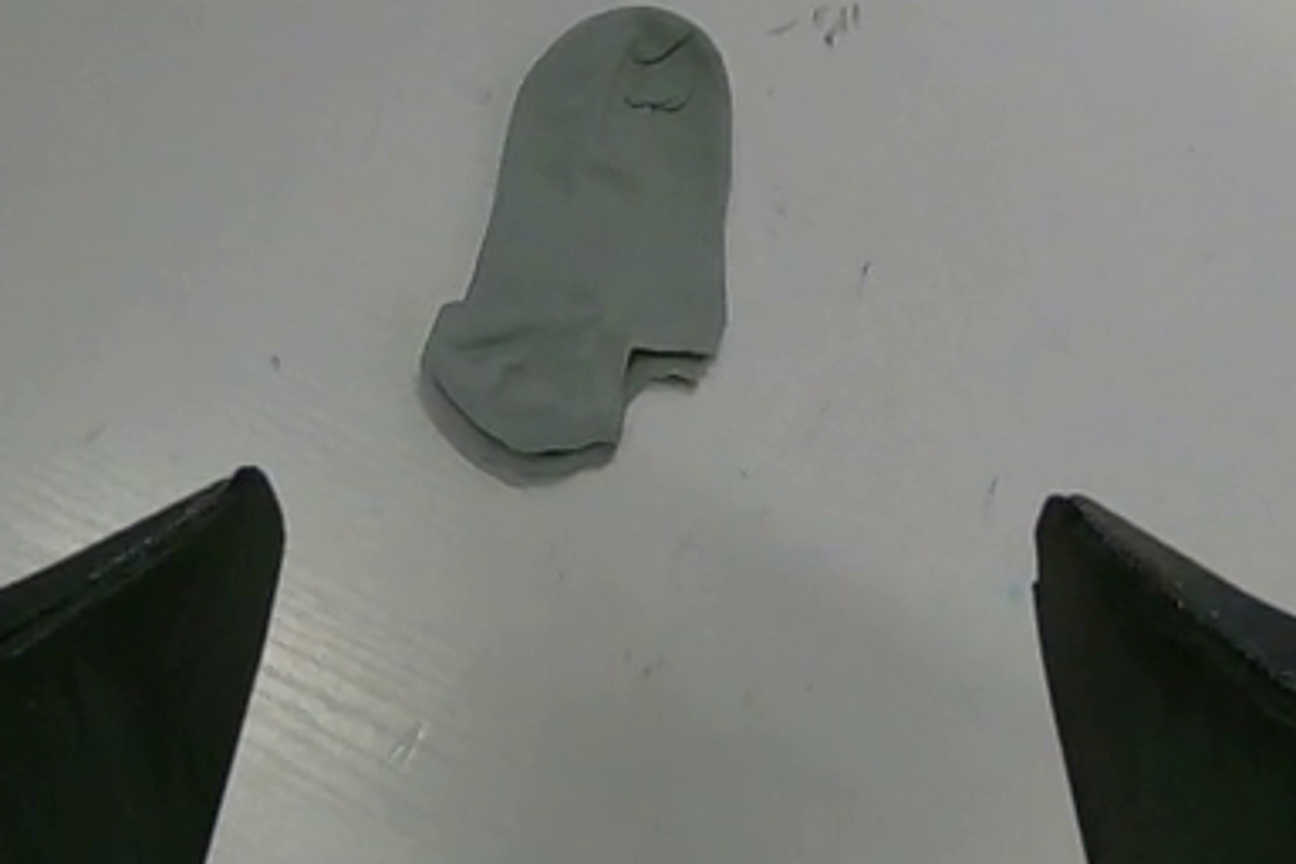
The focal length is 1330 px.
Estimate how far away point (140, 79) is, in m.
0.40
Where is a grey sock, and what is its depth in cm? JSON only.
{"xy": [595, 302], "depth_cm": 41.0}
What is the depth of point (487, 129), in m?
0.43
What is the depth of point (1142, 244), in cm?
50.7
